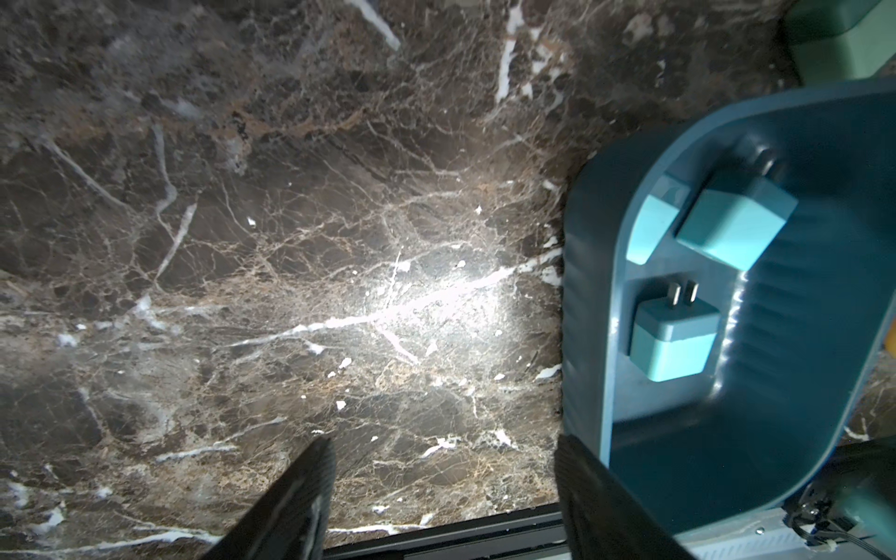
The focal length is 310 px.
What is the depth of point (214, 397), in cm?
18.8
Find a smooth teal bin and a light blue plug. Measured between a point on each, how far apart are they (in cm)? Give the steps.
Smooth teal bin: pixel (710, 442), depth: about 24.4 cm
Light blue plug: pixel (742, 211), depth: about 17.1 cm
Difference in the image plane: about 16.1 cm
Depth difference = 24.4 - 17.1 = 7.3 cm
Distance = sqrt(difference in the image plane^2 + depth difference^2) = sqrt(16.1^2 + 7.3^2) = 17.7 cm
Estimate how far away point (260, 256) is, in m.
0.166
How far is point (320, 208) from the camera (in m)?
0.163
